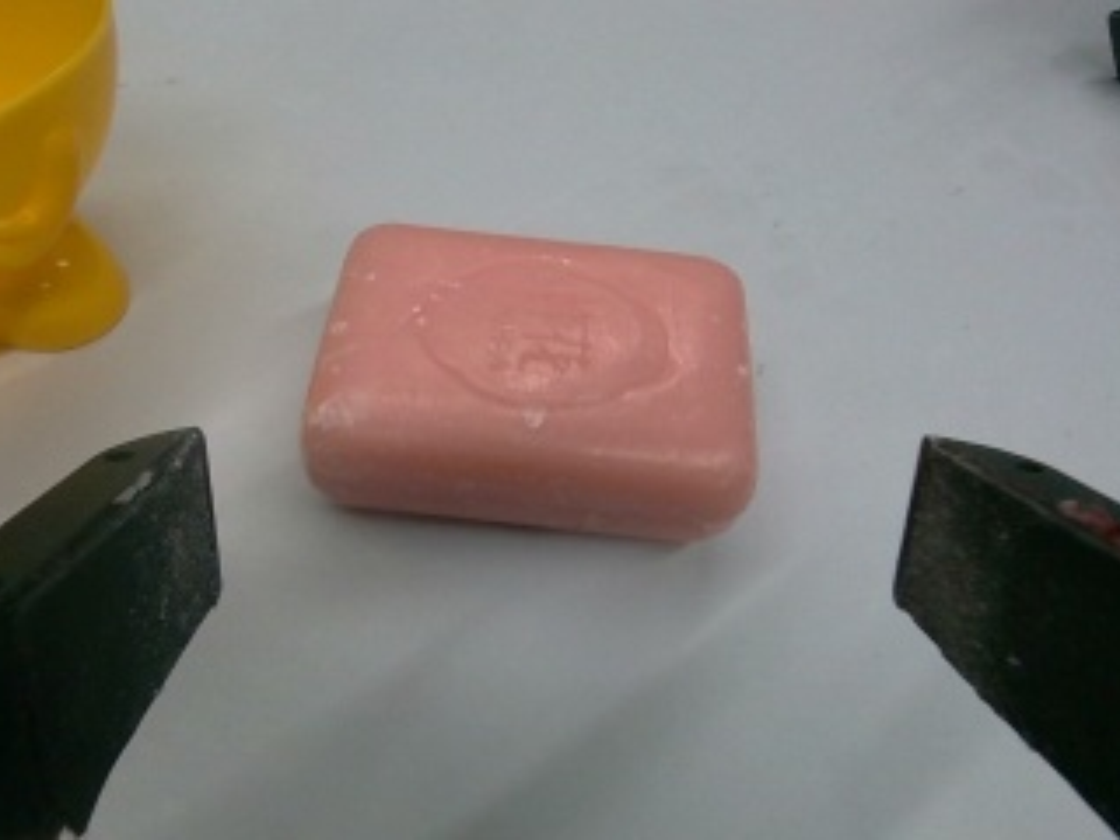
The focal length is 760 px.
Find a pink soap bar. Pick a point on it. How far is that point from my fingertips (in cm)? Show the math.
Where the fingertips would meet: pixel (544, 471), depth ≈ 11.4 cm
Pink soap bar: pixel (533, 383), depth ≈ 12.6 cm
Forward = object depth - fingertip depth = 12.6 - 11.4 = 1.2 cm
Right of the fingertips ≈ -0.1 cm
Down from the fingertips ≈ -1.4 cm
Straight-line distance = √(forward² + right² + down²) = √(1.2² + (-0.1)² + (-1.4)²) = 1.8 cm
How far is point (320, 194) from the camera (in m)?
0.187
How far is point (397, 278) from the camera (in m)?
0.136
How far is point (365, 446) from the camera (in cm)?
12.3
